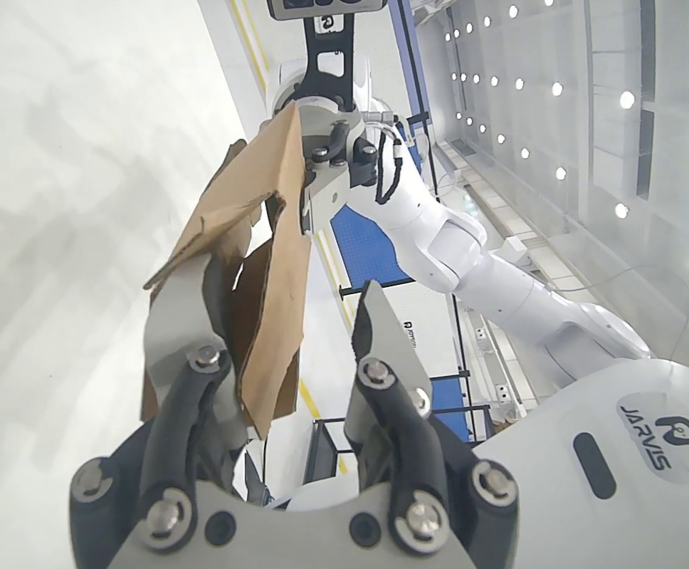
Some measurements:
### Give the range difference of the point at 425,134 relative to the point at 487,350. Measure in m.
-2.66 m.

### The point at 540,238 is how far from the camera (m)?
Estimated at 6.07 m.

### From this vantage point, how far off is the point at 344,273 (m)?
Approximately 3.34 m.

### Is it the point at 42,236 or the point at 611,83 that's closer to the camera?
the point at 42,236

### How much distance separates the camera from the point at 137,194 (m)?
I'd estimate 0.33 m.

